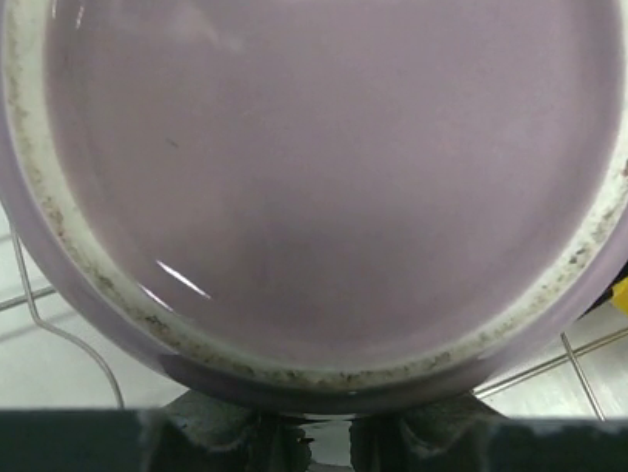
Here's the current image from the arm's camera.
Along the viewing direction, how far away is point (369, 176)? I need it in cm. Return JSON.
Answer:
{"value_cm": 8}
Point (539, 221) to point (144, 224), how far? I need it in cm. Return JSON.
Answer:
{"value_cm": 5}
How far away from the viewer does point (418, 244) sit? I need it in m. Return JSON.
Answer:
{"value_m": 0.08}
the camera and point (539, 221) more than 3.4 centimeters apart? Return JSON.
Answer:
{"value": true}
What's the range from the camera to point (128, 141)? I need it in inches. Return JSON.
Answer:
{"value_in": 3}
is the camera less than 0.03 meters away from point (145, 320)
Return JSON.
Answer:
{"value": false}
